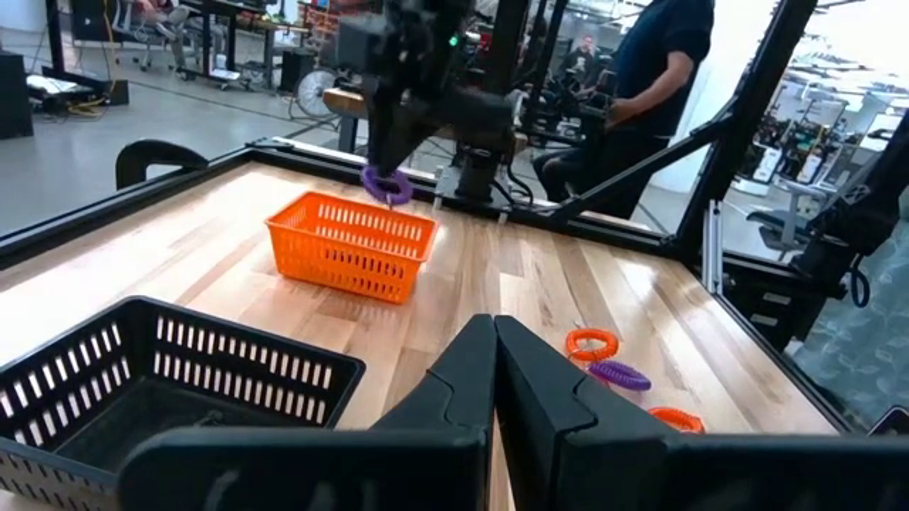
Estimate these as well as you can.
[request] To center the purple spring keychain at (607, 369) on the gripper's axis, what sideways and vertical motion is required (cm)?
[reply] 11.9cm right; 17.1cm down.
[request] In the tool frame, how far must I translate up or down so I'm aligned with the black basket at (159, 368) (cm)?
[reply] 11.0cm down.
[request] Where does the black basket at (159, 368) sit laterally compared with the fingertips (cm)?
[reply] 20.2cm left.
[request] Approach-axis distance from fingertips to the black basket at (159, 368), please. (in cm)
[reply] About 15.4cm.
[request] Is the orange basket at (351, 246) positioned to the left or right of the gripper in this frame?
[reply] Left.
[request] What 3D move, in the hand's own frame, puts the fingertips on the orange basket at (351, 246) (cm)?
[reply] 10.8cm left; 7.5cm down; 30.0cm forward.
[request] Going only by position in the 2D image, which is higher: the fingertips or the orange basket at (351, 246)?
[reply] The orange basket at (351, 246).
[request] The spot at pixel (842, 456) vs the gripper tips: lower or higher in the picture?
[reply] Lower.
